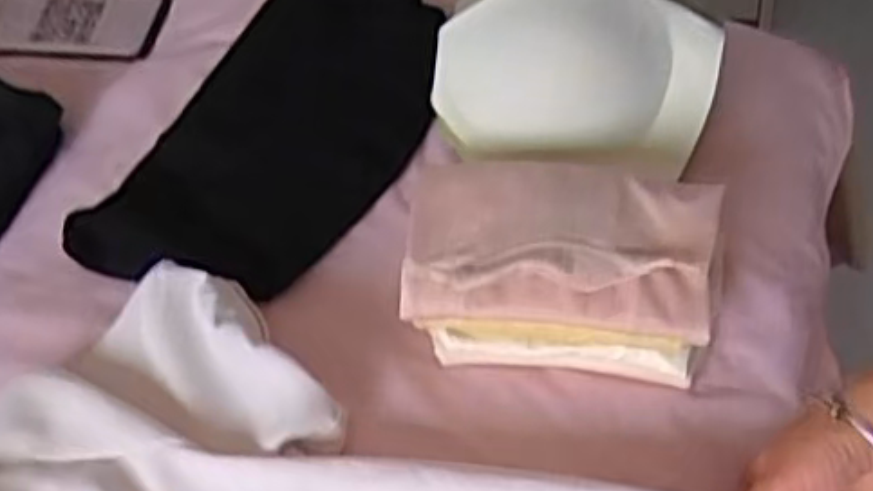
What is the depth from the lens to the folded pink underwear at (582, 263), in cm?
65.4
